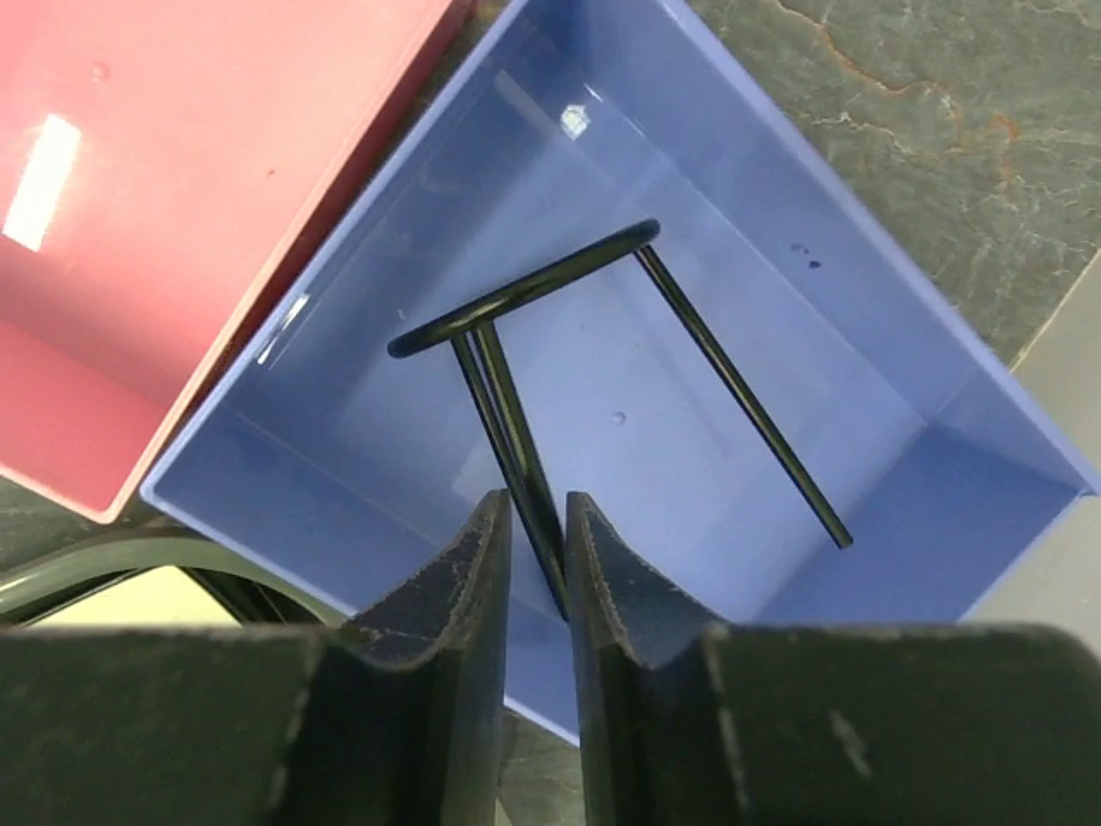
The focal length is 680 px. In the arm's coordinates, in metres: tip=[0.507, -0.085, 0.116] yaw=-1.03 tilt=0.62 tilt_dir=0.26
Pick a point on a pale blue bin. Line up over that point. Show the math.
Pale blue bin: pixel (334, 460)
Spot straight below the gripper: (488, 407)
Offset right in the image ≈ -0.053 m
Offset up in the image ≈ -0.018 m
Image right, in the arm's axes = (cos(yaw), sin(yaw)) = (cos(-1.03), sin(-1.03)) = (0.515, -0.857)
Image up, in the arm's axes = (-sin(yaw), cos(yaw)) = (0.857, 0.515)
Move = offset right · image right + offset up · image up = -0.053 · (0.515, -0.857) + (-0.018) · (0.857, 0.515) = (-0.043, 0.036) m
New position = tip + move = (0.507, -0.085) + (-0.043, 0.036) = (0.464, -0.049) m
Distance to move = √((-0.043)² + 0.036²) = 0.056 m
Already lined up (within 0.02 m)? 0.056 ≥ 0.02, so no
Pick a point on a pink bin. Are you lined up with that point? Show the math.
Pink bin: pixel (190, 145)
Spot straight below the gripper: (488, 407)
Offset right in the image ≈ -0.087 m
Offset up in the image ≈ 0.085 m
Image right, in the arm's axes = (cos(yaw), sin(yaw)) = (cos(-1.03), sin(-1.03)) = (0.515, -0.857)
Image up, in the arm's axes = (-sin(yaw), cos(yaw)) = (0.857, 0.515)
Move = offset right · image right + offset up · image up = -0.087 · (0.515, -0.857) + 0.085 · (0.857, 0.515) = (0.028, 0.118) m
New position = tip + move = (0.507, -0.085) + (0.028, 0.118) = (0.535, 0.033) m
Distance to move = √(0.028² + 0.118²) = 0.121 m
Lined up (within 0.02 m)? 0.121 ≥ 0.02, so no
